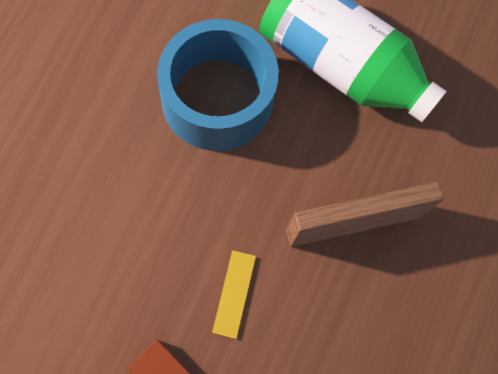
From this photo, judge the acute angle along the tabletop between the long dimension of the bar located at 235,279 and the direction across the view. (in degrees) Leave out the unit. 77
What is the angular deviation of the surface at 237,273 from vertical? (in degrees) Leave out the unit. 90
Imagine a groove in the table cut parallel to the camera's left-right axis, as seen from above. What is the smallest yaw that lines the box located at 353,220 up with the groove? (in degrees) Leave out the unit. 14
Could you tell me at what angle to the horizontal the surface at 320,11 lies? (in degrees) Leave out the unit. 12
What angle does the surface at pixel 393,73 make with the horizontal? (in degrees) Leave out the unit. 39
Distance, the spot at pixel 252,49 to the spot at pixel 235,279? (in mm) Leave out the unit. 187
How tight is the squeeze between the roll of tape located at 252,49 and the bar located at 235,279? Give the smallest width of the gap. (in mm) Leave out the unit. 87
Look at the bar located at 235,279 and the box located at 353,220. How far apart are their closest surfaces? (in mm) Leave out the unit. 29
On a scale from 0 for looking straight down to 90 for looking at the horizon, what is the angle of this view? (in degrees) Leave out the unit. 18
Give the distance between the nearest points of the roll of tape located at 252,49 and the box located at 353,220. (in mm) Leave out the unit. 82
